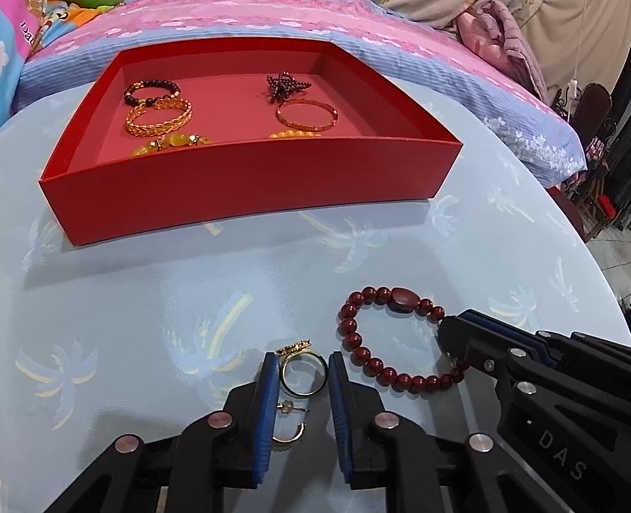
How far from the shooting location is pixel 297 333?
13.7 cm

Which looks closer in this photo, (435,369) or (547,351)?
(547,351)

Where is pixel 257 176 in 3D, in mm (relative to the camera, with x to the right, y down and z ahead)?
(-29, -40, 151)

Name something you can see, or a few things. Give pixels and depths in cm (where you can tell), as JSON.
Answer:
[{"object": "gold ring", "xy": [300, 378]}, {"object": "red tray", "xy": [252, 189], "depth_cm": 15.7}]

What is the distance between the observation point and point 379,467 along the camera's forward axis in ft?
0.206

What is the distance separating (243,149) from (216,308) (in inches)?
2.92

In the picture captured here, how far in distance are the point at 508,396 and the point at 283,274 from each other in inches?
4.52

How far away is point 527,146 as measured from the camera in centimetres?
51.6

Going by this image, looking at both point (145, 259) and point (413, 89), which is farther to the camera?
point (413, 89)

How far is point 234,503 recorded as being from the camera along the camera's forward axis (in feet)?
0.285

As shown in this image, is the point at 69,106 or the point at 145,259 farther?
the point at 69,106

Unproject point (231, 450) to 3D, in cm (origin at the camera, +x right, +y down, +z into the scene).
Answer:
(-2.1, 5.0, 6.7)

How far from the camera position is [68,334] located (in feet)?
0.362

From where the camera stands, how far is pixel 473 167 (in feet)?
0.892

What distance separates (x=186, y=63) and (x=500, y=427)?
0.390 m

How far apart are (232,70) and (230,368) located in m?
0.321

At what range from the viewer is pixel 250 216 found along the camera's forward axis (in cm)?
17.3

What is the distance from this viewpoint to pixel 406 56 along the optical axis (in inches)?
16.75
